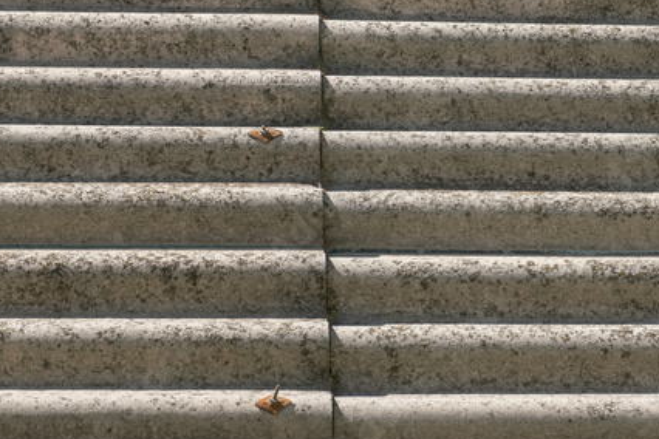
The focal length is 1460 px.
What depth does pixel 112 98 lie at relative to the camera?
6896 millimetres

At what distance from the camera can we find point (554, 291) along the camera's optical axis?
21.1ft

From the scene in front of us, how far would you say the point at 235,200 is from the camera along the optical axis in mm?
6571

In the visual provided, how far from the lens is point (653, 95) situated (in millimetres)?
6851

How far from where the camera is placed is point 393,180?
680 cm

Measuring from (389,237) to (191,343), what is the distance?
3.31 feet

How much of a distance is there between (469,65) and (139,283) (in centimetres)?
191

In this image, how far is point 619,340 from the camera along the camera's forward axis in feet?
20.6

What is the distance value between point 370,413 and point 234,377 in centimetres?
60

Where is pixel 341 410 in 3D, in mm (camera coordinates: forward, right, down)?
(6179, 52, 800)

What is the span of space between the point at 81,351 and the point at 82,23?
1.65 m

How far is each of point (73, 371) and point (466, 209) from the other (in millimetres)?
1841

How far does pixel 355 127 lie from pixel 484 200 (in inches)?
29.0

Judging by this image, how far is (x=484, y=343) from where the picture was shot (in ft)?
20.6

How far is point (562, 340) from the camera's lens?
629 centimetres

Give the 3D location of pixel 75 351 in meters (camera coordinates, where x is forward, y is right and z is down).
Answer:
(6.31, -1.06, 0.55)

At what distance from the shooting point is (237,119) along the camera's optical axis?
6.89 m

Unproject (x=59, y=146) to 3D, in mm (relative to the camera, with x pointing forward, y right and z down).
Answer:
(6771, -1209, -335)
